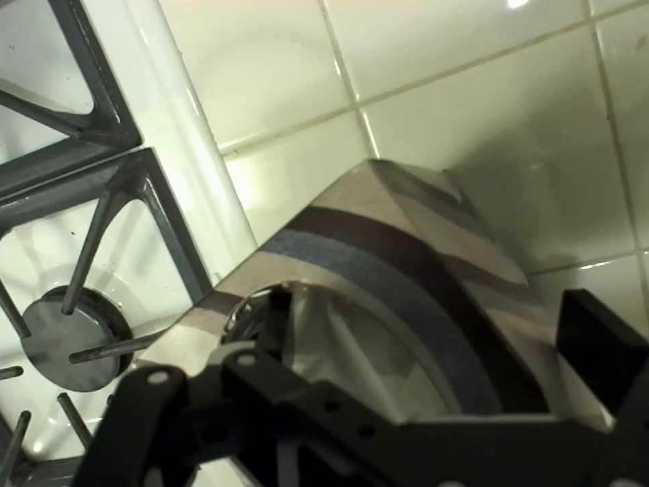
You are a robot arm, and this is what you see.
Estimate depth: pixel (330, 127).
0.260 m
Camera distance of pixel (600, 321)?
0.133 m
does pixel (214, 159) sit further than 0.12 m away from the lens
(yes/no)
yes
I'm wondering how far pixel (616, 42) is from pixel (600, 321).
0.147 m
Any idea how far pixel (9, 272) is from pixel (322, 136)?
0.276 m
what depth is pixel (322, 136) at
0.263 m
